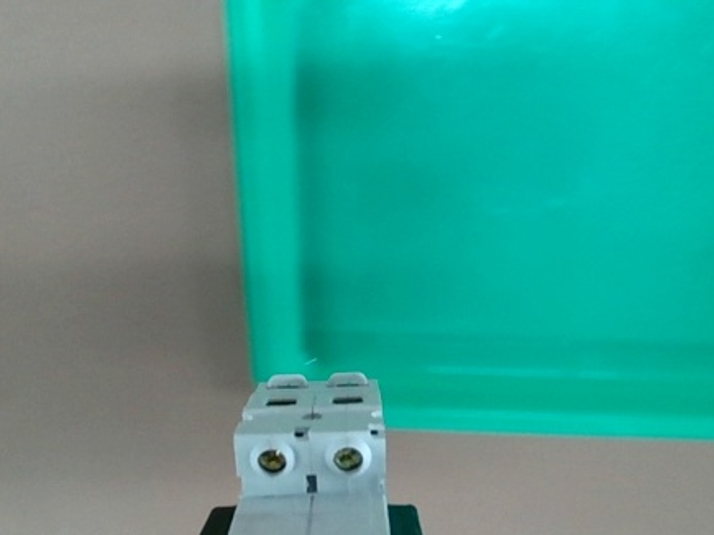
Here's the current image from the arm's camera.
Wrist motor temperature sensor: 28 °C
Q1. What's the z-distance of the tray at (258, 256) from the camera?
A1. I'd say 0.34 m.

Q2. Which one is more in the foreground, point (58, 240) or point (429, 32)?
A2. Point (429, 32) sits closer.

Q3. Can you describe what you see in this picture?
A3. I see a white circuit breaker with two screw terminals at the bottom of the view, next to the corner of an empty green tray on a plain greyish-beige surface.

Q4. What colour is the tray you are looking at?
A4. The tray is green.

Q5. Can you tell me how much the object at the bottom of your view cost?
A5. I can't tell what it cost from a photo.

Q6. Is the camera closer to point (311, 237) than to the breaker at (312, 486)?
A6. No.

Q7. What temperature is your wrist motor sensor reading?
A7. My wrist motor temperature sensor reads 28 °C.

